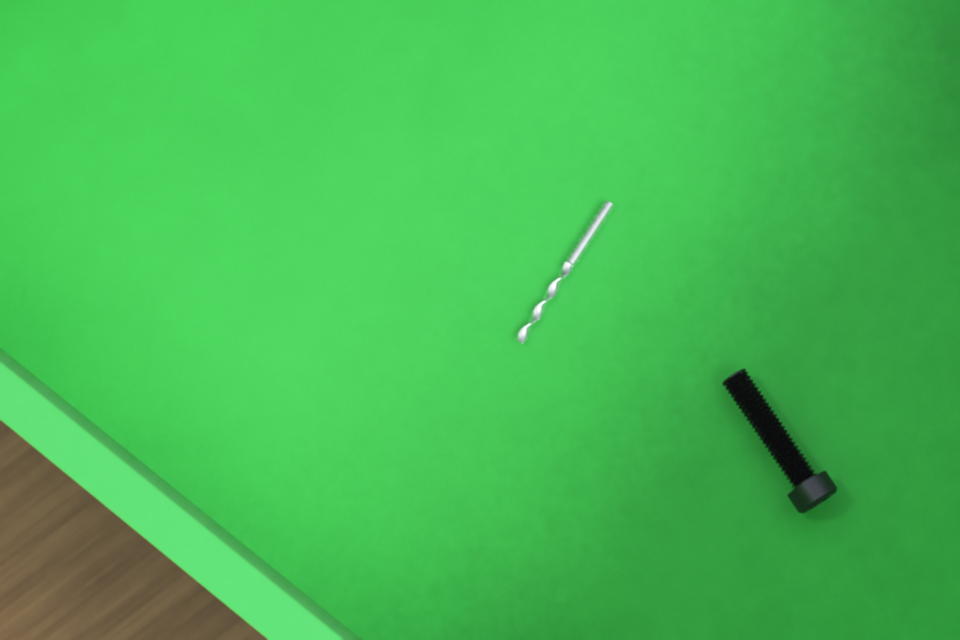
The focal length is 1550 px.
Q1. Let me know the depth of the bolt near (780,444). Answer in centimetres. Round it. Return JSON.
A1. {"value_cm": 42}

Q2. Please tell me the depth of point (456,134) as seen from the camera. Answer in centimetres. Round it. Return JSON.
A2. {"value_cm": 46}

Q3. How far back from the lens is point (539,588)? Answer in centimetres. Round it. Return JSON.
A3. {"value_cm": 42}

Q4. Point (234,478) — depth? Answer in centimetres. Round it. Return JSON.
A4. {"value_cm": 43}

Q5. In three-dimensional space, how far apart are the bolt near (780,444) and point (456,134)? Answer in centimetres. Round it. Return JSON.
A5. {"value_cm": 13}

